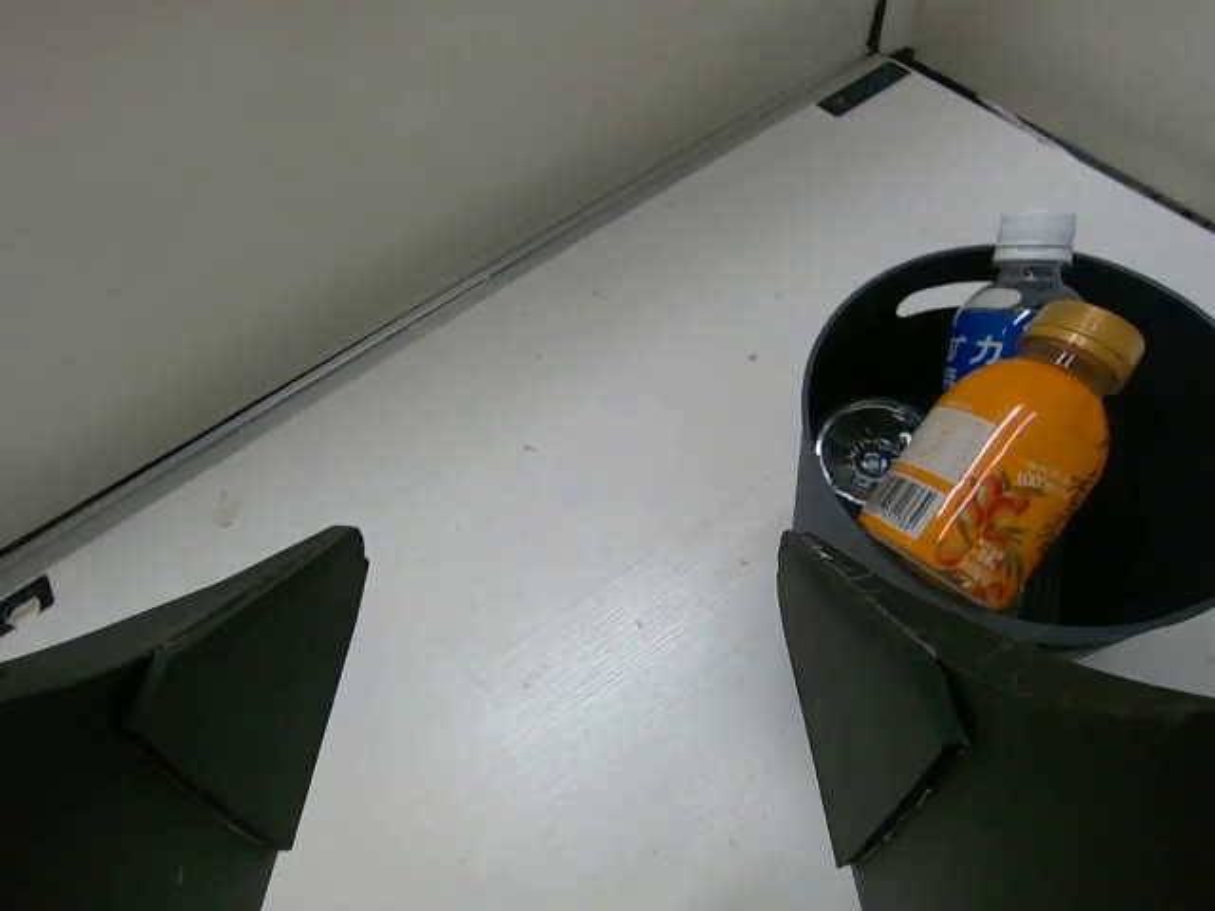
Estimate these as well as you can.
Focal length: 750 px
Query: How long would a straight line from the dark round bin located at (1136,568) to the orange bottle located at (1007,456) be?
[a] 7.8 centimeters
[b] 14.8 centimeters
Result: [b]
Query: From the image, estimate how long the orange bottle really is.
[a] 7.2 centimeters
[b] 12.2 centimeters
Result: [b]
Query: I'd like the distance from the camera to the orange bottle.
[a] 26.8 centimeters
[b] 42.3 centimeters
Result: [a]
